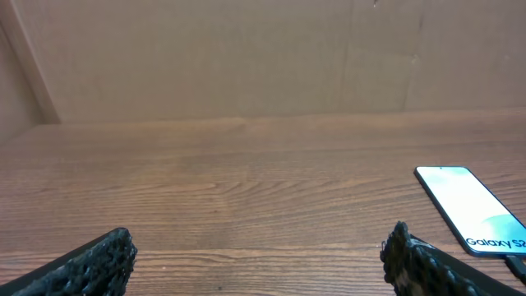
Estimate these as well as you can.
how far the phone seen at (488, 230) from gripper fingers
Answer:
Around 0.327 metres, I'd say.
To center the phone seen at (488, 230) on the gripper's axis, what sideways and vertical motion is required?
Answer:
The gripper should go 0.251 metres to the right and 0.140 metres down.
